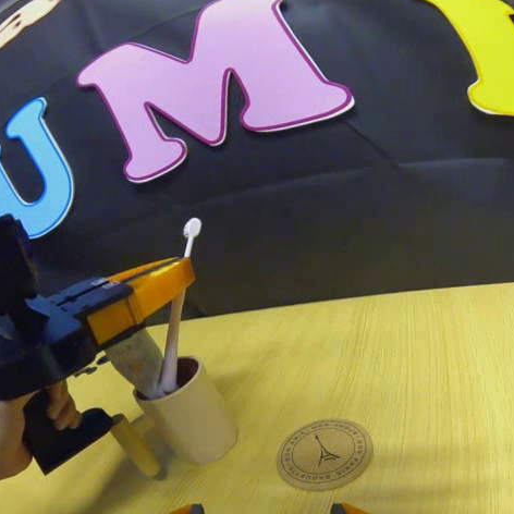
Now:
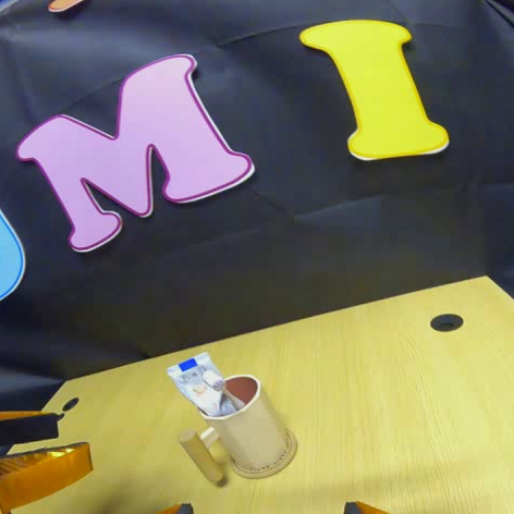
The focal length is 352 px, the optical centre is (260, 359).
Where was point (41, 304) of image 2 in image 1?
[86, 242]
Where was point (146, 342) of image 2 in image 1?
[201, 298]
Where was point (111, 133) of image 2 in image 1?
[184, 57]
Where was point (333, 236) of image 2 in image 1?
[444, 196]
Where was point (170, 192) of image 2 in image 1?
[248, 119]
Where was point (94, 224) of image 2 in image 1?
[154, 152]
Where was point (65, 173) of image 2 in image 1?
[128, 97]
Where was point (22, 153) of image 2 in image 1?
[82, 79]
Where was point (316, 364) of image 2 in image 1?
[405, 348]
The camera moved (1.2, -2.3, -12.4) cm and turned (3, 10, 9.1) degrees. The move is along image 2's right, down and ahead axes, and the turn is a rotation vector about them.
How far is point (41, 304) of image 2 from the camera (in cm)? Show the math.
Match in image 1: (86, 242)
Lens distortion: too large to triangulate
Depth by eye ≈ 66.3 cm
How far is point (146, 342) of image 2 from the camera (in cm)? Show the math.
Match in image 1: (201, 298)
Lens distortion: too large to triangulate
Depth by eye ≈ 74.3 cm
